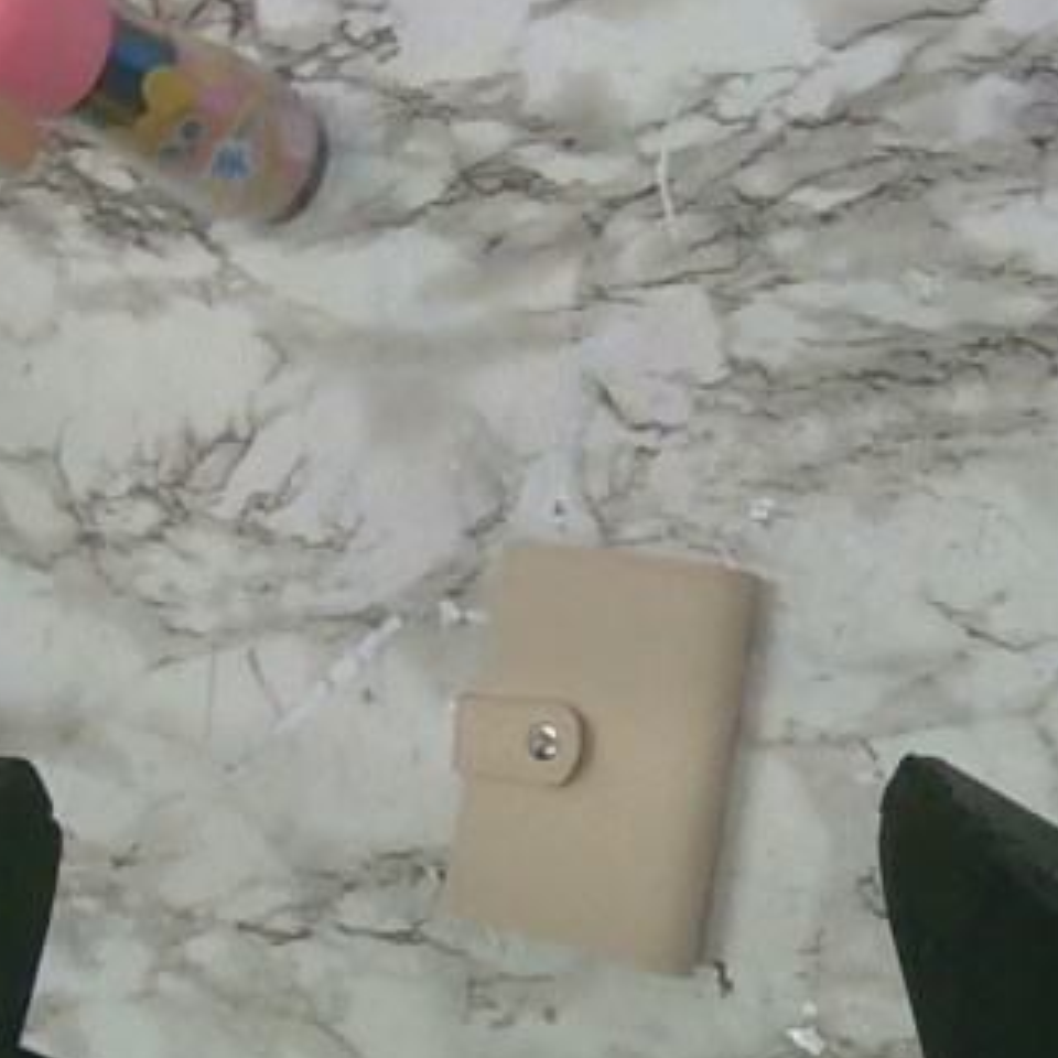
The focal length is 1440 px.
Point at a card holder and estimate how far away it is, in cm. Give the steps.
Position in the image: (593, 719)
Opposite edges: (562, 944), (623, 553)
Apparent span = sqrt((623 - 562)**2 + (944 - 553)**2) = 396 px
True span ~ 10.6 cm
Distance = focal length * true span / apparent span = 1440 * 10.6 / 396 = 38.5 cm
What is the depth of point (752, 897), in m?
0.369
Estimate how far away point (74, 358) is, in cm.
52.3
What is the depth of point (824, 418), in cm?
36.9
